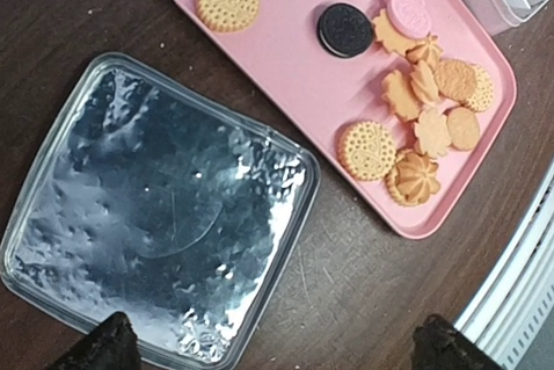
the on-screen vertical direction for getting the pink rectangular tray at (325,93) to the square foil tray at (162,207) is down
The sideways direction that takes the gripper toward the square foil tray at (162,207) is left.
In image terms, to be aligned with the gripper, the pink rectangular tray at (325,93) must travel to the left.
